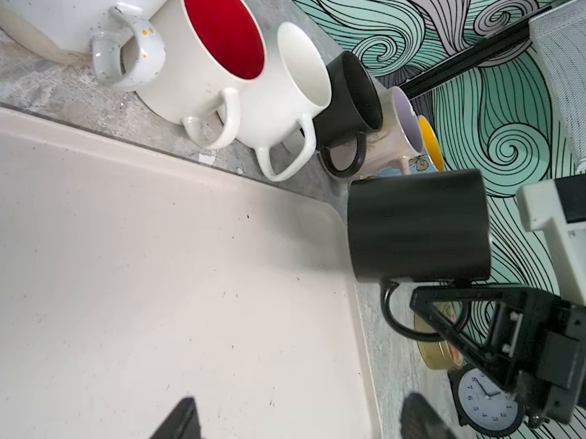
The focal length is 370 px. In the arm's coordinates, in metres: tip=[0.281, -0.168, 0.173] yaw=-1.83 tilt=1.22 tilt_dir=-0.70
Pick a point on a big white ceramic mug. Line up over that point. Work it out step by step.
Big white ceramic mug: pixel (207, 24)
Where the gripper would land: (48, 429)
Offset right in the picture ≈ 0.016 m
Offset up in the picture ≈ 0.273 m
Picture right, in the arm's axes = (cos(yaw), sin(yaw)) = (cos(-1.83), sin(-1.83)) = (-0.256, -0.967)
Picture up, in the arm's axes = (-sin(yaw), cos(yaw)) = (0.967, -0.256)
Move = offset right · picture right + offset up · picture up = 0.016 · (-0.256, -0.967) + 0.273 · (0.967, -0.256) = (0.260, -0.085) m
Goal = tip + move = (0.281, -0.168) + (0.260, -0.085) = (0.541, -0.253) m
Distance to move = √(0.260² + (-0.085)²) = 0.274 m
Lined up already (within 0.02 m)? 0.274 ≥ 0.02, so no
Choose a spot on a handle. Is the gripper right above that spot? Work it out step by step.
Handle: pixel (145, 63)
Where the gripper would land: (48, 429)
Offset right in the picture ≈ -0.031 m (as if seen from straight overhead; perspective puts the point's pixel right of the landing spot)
Offset up in the picture ≈ 0.161 m
Picture right, in the arm's axes = (cos(yaw), sin(yaw)) = (cos(-1.83), sin(-1.83)) = (-0.256, -0.967)
Picture up, in the arm's axes = (-sin(yaw), cos(yaw)) = (0.967, -0.256)
Move = offset right · picture right + offset up · picture up = -0.031 · (-0.256, -0.967) + 0.161 · (0.967, -0.256) = (0.164, -0.011) m
Goal = tip + move = (0.281, -0.168) + (0.164, -0.011) = (0.445, -0.179) m
Distance to move = √(0.164² + (-0.011)²) = 0.164 m
Lined up (within 0.02 m)? 0.164 ≥ 0.02, so no
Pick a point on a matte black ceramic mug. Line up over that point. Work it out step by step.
Matte black ceramic mug: pixel (352, 115)
Where the gripper would land: (48, 429)
Offset right in the picture ≈ 0.166 m
Offset up in the picture ≈ 0.258 m
Picture right, in the arm's axes = (cos(yaw), sin(yaw)) = (cos(-1.83), sin(-1.83)) = (-0.256, -0.967)
Picture up, in the arm's axes = (-sin(yaw), cos(yaw)) = (0.967, -0.256)
Move = offset right · picture right + offset up · picture up = 0.166 · (-0.256, -0.967) + 0.258 · (0.967, -0.256) = (0.207, -0.227) m
Goal = tip + move = (0.281, -0.168) + (0.207, -0.227) = (0.488, -0.395) m
Distance to move = √(0.207² + (-0.227)²) = 0.307 m
Lined up already (within 0.02 m)? 0.307 ≥ 0.02, so no
